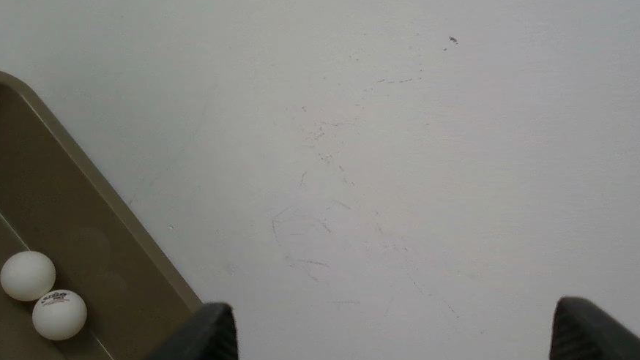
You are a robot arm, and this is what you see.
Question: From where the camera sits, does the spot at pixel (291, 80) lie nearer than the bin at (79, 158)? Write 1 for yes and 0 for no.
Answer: 1

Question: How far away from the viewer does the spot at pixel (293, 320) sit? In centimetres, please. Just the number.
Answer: 54.1

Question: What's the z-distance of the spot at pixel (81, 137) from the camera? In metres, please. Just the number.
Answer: 0.585

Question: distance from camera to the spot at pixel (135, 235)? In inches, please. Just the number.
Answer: 22.1

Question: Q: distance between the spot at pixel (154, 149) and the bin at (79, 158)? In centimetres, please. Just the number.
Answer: 6.6

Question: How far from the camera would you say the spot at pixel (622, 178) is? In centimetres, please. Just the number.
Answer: 39.7

